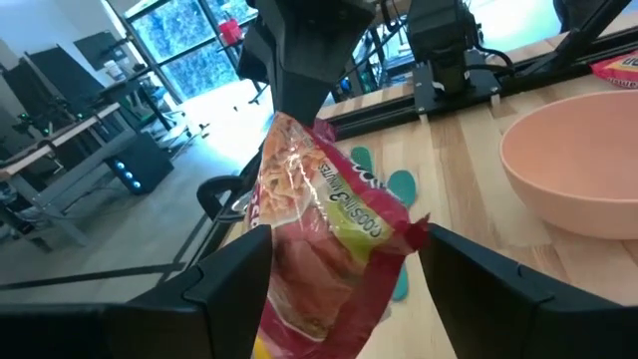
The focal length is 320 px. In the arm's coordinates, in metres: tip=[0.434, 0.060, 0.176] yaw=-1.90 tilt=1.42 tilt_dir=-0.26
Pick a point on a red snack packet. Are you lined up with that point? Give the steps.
Red snack packet: pixel (346, 237)
Where the gripper would land if lowered straight down: (350, 239)
Error right in the picture ~ 0.002 m
Error up in the picture ~ -0.014 m
Picture right, in the arm's axes = (cos(yaw), sin(yaw)) = (cos(-1.90), sin(-1.90)) = (-0.323, -0.946)
Picture up, in the arm's axes = (-sin(yaw), cos(yaw)) = (0.946, -0.323)
Move = error right * picture right + error up * picture up = 0.002 * (-0.323, -0.946) + (-0.014) * (0.946, -0.323) = (-0.014, 0.003) m
Target = tip + move = (0.434, 0.060) + (-0.014, 0.003) = (0.420, 0.063) m
Distance to move = sqrt((-0.014)**2 + 0.003**2) = 0.014 m
Lined up (within 0.02 m)? 0.014 < 0.02, so yes
